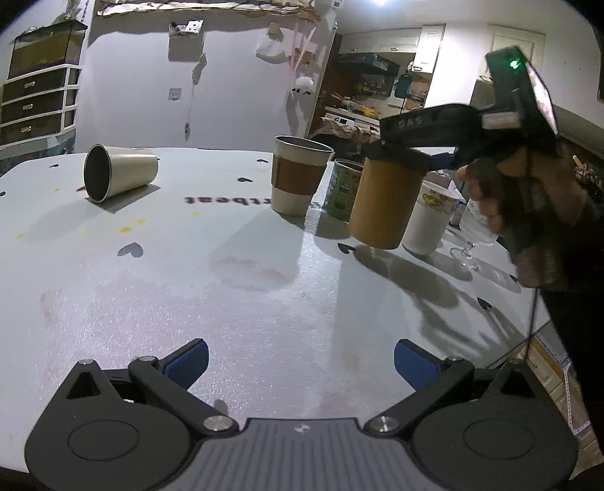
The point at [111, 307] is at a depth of 7.4 in.
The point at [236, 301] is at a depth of 9.1 in.
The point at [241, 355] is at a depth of 7.4 in.
